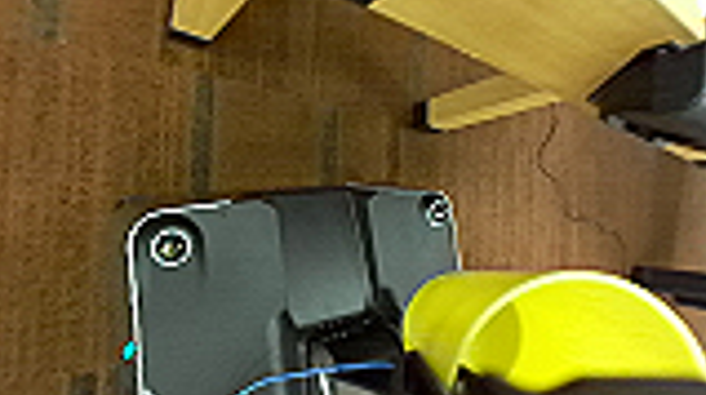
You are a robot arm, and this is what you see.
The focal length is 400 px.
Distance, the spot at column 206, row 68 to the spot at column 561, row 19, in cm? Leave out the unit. 74.9
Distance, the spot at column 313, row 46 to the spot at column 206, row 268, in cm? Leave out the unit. 65.3
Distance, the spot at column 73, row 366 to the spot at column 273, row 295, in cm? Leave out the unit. 43.8
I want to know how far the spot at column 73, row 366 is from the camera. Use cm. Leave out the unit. 75.6
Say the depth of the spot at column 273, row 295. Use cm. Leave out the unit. 65.1
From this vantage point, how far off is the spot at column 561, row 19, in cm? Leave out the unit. 34.9
